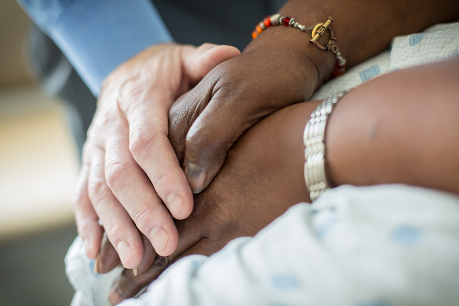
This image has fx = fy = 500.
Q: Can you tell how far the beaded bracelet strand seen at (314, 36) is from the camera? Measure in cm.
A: 29.7
